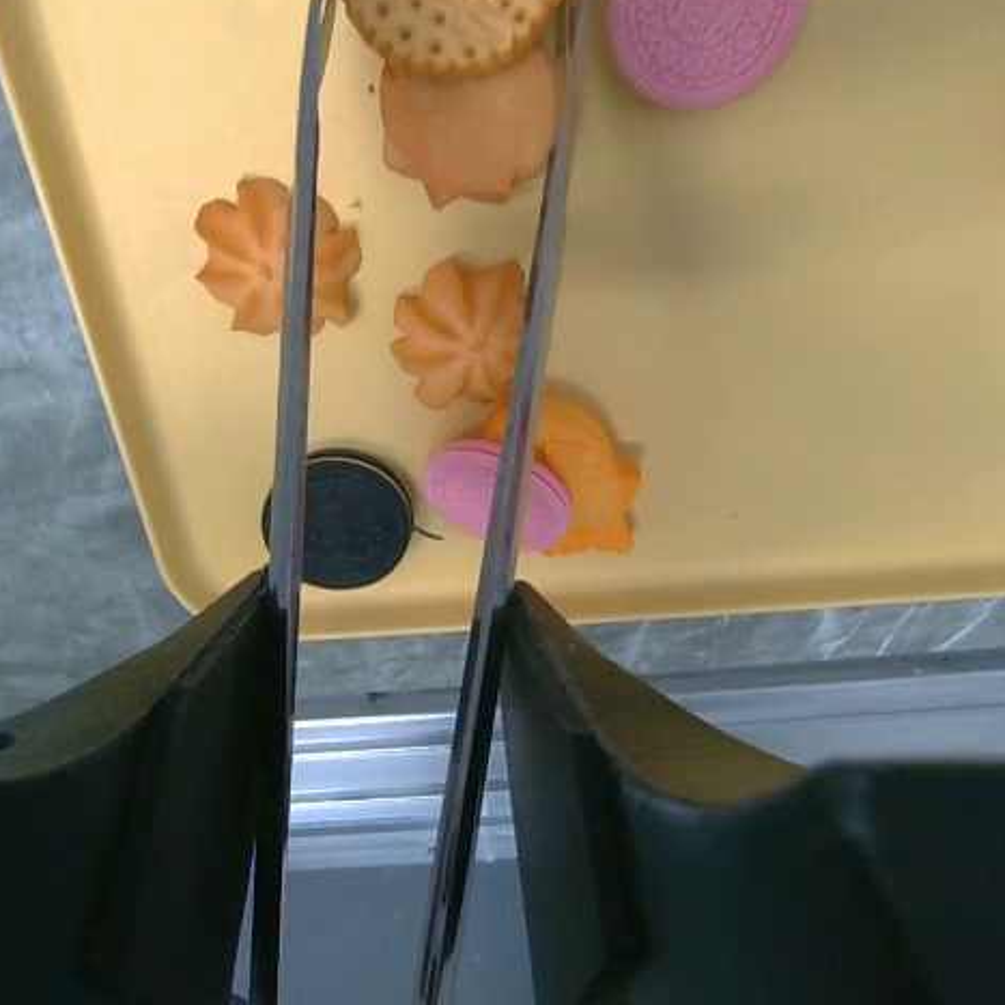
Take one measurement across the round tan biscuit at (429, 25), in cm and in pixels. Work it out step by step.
Real span ≈ 4.1 cm
Edge pixels: (354, 25), (547, 25)
Span in pixels = 547 − 354 = 193 px
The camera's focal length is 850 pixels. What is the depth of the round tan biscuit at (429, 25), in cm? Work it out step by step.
Depth = focal length × real span ÷ span in pixels = 850 × 4.1 ÷ 193 = 18.1 cm
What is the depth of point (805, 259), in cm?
22.2
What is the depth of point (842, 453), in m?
0.25
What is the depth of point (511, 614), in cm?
12.4
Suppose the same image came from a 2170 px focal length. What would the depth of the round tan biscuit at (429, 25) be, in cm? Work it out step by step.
Depth = focal length × real span ÷ span in pixels = 2170 × 4.1 ÷ 193 = 46.1 cm
